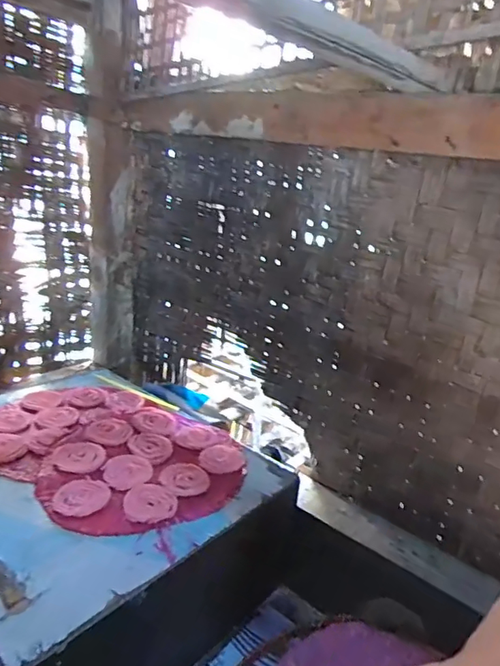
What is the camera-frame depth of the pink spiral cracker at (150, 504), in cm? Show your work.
Edge pixels: (122, 504), (178, 504)
Actual size across the view ~ 8.5 cm
Size in pixels = 178 - 122 = 56 px
Focal length ~ 490 px
Distance = focal length * actual size / size in pixels = 490 * 8.5 / 56 = 74.4 cm
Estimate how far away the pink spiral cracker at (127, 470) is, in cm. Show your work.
Edge pixels: (102, 473), (153, 472)
Actual size across the view ~ 8.5 cm
Size in pixels = sqrt((153 - 102)**2 + (473 - 472)**2) = 51 px
Distance = focal length * actual size / size in pixels = 490 * 8.5 / 51 = 81.7 cm
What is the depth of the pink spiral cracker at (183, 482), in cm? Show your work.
Edge pixels: (157, 480), (210, 480)
Actual size across the view ~ 8.7 cm
Size in pixels = 210 - 157 = 53 px
Distance = focal length * actual size / size in pixels = 490 * 8.7 / 53 = 80.4 cm
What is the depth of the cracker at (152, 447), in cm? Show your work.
Edge pixels: (126, 446), (173, 446)
Actual size across the view ~ 8.4 cm
Size in pixels = 173 - 126 = 47 px
Distance = focal length * actual size / size in pixels = 490 * 8.4 / 47 = 87.6 cm
